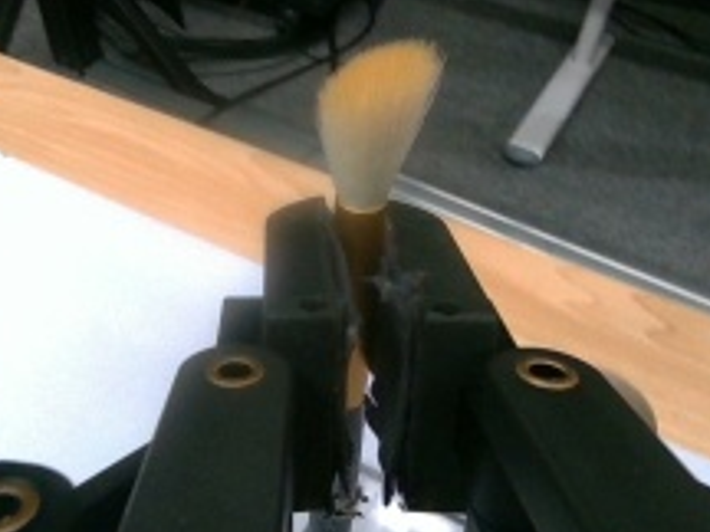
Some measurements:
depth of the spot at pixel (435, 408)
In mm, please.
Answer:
Roughly 81 millimeters
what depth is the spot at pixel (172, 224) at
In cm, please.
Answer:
Roughly 40.5 centimeters
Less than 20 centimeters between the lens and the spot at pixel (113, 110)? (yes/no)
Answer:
No
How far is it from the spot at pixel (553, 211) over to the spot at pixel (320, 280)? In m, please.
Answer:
Roughly 1.319 meters
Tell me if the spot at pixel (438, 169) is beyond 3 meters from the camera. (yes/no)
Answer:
No
